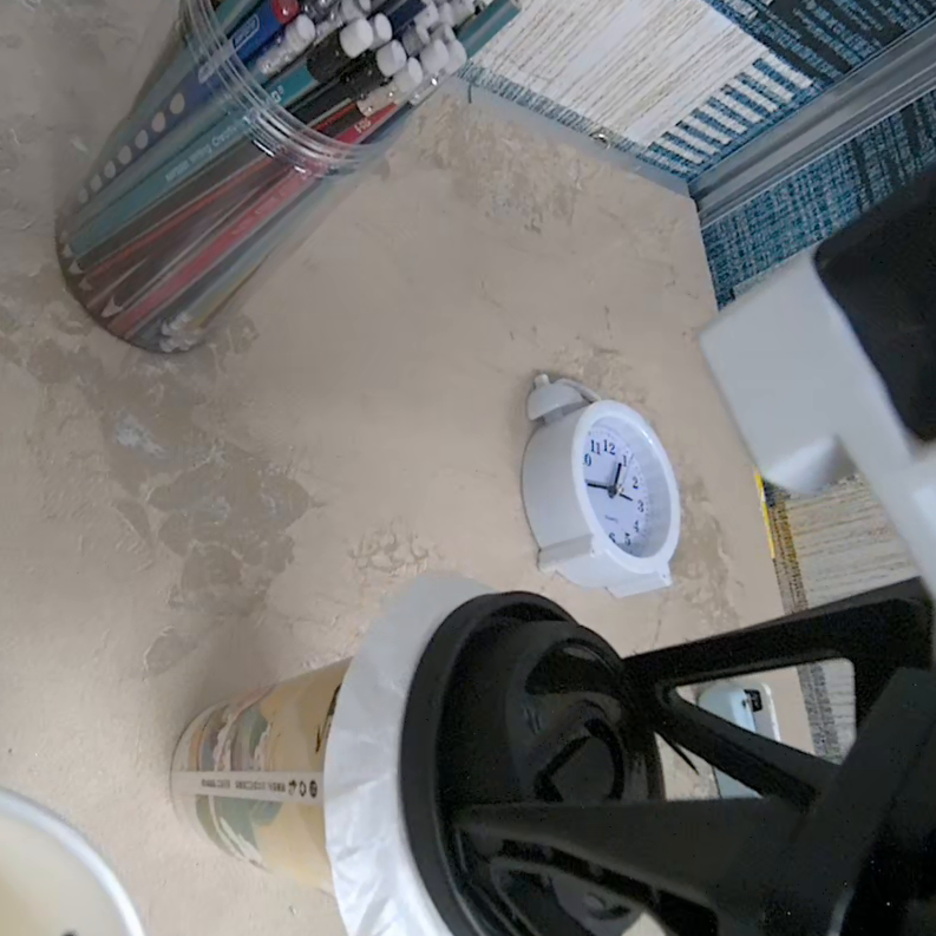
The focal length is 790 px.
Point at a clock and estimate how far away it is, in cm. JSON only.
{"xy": [599, 471], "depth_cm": 49.8}
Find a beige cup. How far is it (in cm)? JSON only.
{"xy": [252, 747], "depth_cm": 27.2}
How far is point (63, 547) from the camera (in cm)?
32.1
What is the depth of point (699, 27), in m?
0.563
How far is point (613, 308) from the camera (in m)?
0.591
